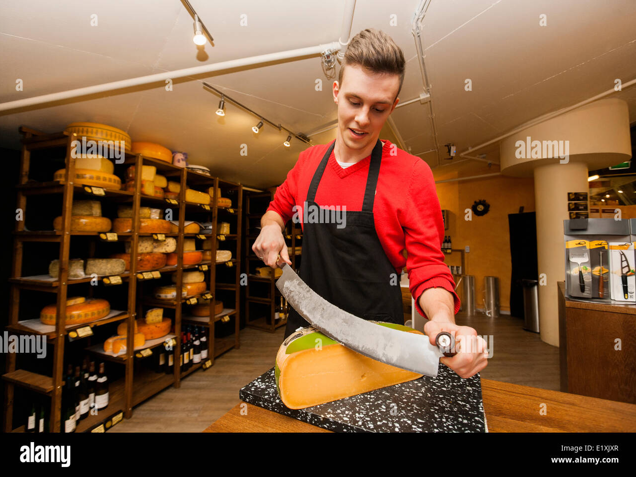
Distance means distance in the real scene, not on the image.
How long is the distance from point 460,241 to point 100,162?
688 cm

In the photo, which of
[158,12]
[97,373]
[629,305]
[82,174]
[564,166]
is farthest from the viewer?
[564,166]

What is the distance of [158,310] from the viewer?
9.98 feet

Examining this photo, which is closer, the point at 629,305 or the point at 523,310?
the point at 629,305

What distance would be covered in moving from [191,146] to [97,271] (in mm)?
1703

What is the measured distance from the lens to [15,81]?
179cm

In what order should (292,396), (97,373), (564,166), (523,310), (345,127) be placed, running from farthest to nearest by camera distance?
(523,310) > (564,166) > (97,373) > (345,127) > (292,396)

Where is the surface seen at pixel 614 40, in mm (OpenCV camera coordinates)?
(2427, -1616, 2226)

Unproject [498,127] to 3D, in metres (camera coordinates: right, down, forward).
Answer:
(2.59, -1.58, 3.91)

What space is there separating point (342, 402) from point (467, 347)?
0.43 meters

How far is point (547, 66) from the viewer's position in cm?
250

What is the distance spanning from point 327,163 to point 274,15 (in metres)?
1.20

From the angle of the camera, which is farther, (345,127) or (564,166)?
(564,166)

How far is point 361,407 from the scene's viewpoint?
0.79m

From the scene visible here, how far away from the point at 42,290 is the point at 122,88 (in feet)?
5.50

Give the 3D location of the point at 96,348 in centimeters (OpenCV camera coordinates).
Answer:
(-220, 108, 272)

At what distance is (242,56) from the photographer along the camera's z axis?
1966mm

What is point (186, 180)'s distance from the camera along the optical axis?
3717 millimetres

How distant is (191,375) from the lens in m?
3.43

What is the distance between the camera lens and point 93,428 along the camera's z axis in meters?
2.33

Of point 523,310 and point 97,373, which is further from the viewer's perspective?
point 523,310

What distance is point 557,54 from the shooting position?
2.34 metres

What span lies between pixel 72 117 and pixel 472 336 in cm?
321
